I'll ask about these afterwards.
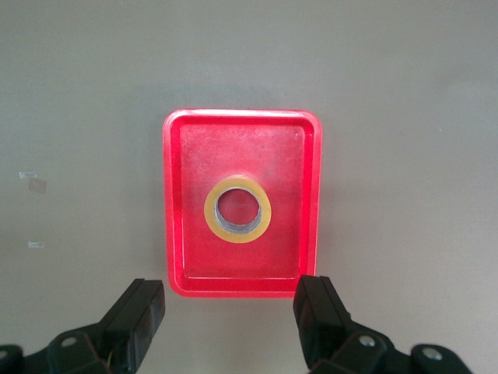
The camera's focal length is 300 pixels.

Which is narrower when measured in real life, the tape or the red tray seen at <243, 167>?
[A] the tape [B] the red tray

A

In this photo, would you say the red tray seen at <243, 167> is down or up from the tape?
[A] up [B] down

A

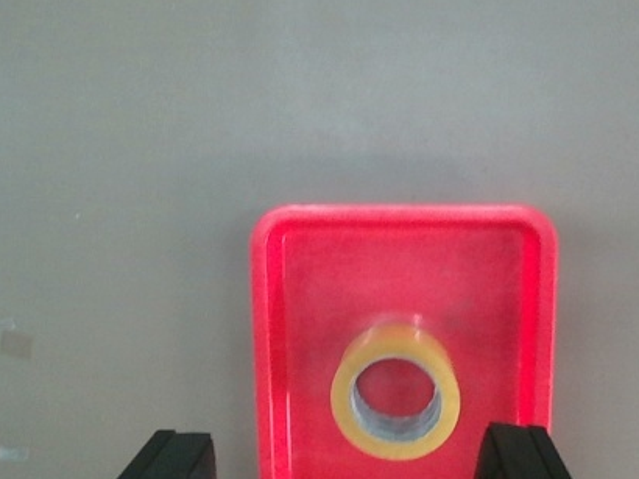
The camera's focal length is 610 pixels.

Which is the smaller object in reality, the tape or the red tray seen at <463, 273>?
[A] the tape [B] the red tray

A

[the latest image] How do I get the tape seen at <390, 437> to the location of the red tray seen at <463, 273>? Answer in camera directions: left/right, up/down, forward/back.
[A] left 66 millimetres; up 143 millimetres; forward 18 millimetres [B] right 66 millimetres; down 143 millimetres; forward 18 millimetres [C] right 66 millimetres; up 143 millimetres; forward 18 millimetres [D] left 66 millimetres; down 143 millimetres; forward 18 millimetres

C

